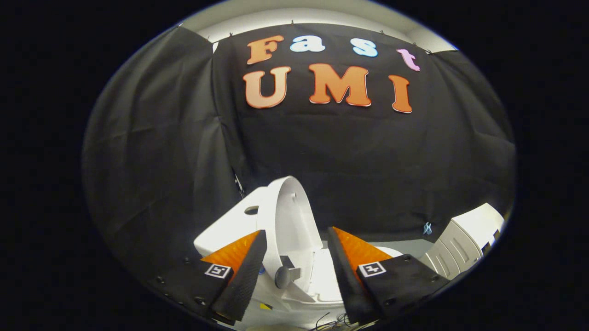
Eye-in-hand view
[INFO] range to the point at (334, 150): 37.4 inches
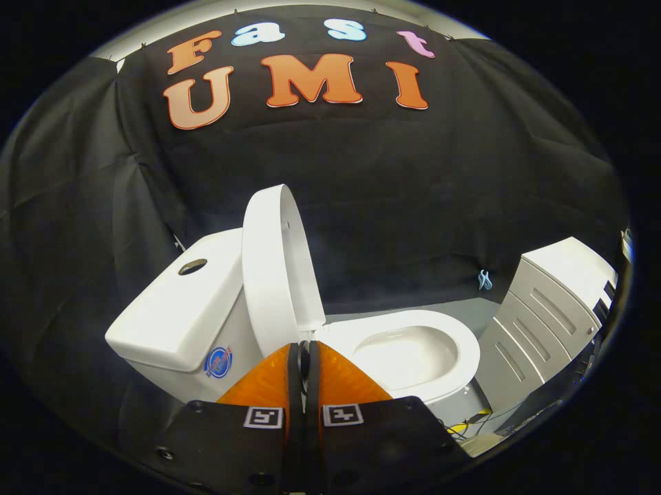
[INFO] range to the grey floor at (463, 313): 46.3 inches
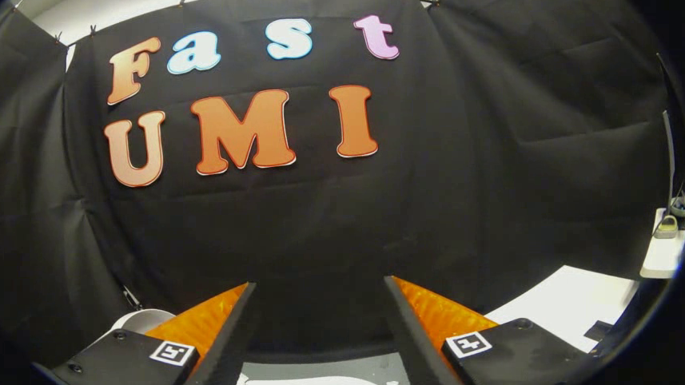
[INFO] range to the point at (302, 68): 39.8 inches
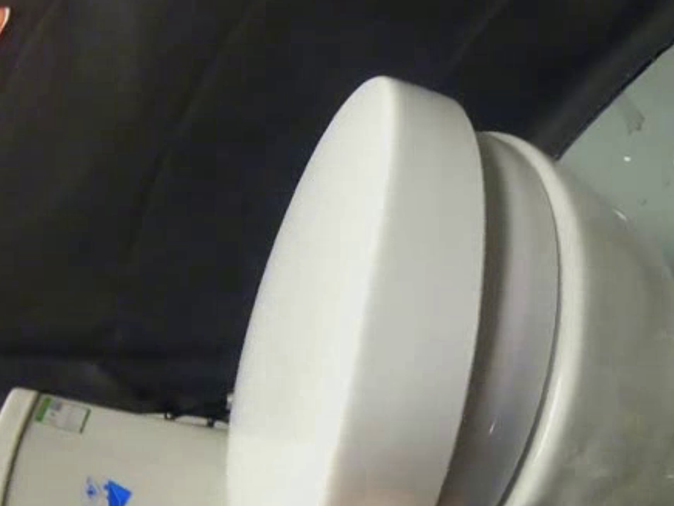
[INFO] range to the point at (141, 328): 48.1 inches
